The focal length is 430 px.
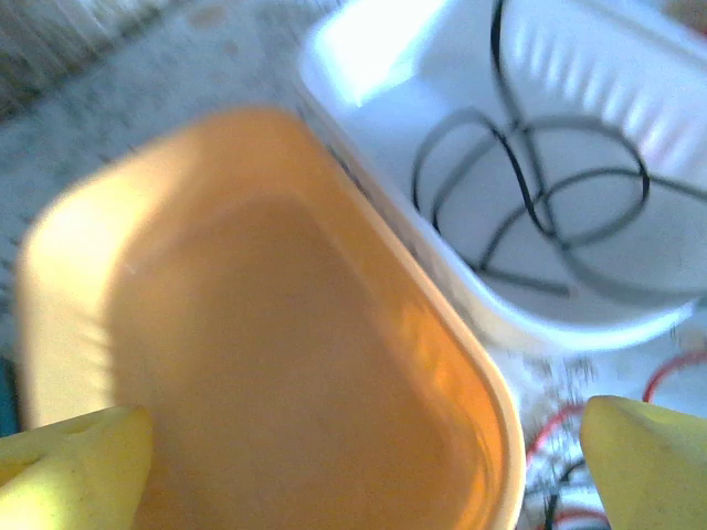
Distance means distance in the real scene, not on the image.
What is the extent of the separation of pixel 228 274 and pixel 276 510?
0.133m

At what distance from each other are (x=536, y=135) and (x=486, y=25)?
3.67 inches

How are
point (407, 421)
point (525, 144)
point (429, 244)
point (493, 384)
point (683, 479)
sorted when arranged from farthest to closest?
point (525, 144), point (407, 421), point (429, 244), point (493, 384), point (683, 479)

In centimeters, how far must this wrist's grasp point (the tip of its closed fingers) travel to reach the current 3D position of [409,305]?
10.5

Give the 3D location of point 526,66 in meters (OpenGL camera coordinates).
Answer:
(0.116, 0.136, -0.292)

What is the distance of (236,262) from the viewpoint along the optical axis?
0.265 meters

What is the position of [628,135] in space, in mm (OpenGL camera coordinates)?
(158, 76, -249)

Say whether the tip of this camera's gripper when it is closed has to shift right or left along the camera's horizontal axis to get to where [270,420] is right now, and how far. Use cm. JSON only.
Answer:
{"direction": "left", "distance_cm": 4.5}

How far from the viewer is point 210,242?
0.276 m

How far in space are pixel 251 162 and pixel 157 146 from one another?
0.182ft

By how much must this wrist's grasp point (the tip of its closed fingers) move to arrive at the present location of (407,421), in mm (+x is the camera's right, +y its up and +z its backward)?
(22, -39, -109)

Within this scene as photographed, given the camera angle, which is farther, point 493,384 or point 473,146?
point 473,146

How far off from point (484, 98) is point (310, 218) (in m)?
0.146

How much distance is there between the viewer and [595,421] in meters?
0.088

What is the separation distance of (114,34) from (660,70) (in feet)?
1.522

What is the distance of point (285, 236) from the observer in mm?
267

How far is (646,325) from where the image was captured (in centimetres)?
14.5

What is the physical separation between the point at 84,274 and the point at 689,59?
0.335 meters

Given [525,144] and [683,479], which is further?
[525,144]

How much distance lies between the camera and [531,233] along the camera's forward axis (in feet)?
0.782

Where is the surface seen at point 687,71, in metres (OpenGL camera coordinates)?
(0.158, 0.093, -0.204)

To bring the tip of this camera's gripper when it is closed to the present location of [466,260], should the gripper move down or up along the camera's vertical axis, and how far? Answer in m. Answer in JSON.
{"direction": "up", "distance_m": 0.037}

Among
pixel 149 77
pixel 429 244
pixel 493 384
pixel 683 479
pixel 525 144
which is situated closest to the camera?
pixel 683 479

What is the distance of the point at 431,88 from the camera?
307 millimetres

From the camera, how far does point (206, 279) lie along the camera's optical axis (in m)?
0.263

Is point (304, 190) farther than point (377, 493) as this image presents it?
Yes

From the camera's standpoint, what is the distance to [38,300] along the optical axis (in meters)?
0.209
